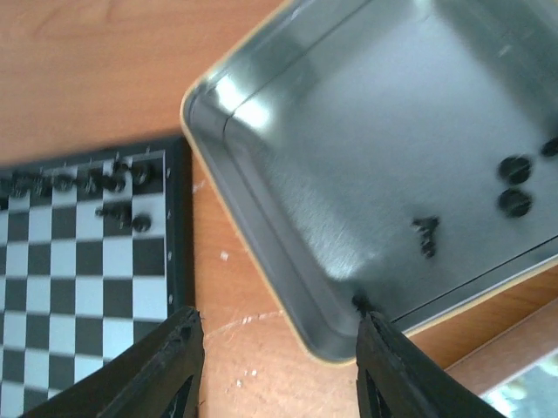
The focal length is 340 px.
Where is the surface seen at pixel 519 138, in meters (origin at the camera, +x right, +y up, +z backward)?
(0.135, 0.039, -0.189)

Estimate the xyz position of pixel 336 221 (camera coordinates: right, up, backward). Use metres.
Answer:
(0.038, -0.009, -0.226)

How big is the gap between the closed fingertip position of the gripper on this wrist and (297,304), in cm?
10.4

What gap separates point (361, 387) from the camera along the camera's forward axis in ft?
0.287

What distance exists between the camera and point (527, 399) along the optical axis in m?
0.176

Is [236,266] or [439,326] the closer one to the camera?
[439,326]

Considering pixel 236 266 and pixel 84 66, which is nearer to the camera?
pixel 236 266

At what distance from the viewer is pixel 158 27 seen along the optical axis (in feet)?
0.973

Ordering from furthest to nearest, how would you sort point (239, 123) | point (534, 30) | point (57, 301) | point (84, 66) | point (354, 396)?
point (84, 66) > point (57, 301) > point (239, 123) > point (354, 396) > point (534, 30)

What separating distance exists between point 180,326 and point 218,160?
162 millimetres

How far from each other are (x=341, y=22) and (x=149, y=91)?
170mm

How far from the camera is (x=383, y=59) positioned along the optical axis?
0.221 m

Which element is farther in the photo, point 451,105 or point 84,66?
point 84,66

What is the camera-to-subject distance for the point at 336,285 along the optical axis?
223 mm

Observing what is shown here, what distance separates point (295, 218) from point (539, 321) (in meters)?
0.146

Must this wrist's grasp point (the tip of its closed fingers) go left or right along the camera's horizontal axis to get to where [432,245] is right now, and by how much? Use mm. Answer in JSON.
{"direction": "right", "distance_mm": 88}

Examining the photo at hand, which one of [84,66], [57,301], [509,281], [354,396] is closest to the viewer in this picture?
[509,281]

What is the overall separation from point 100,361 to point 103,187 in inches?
5.54

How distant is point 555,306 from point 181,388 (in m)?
0.188

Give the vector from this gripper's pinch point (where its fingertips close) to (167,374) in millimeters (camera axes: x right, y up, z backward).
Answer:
(-24, -1, 28)

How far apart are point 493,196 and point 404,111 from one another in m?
0.073

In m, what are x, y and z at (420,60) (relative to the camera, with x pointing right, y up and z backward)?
(0.089, 0.092, -0.212)

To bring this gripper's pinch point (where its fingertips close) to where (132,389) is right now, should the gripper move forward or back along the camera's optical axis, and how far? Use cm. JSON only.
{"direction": "back", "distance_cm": 4.2}

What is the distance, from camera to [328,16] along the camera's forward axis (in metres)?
0.217

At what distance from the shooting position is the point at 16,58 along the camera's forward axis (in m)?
0.369

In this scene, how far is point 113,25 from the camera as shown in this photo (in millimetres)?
317

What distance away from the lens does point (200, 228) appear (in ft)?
0.873
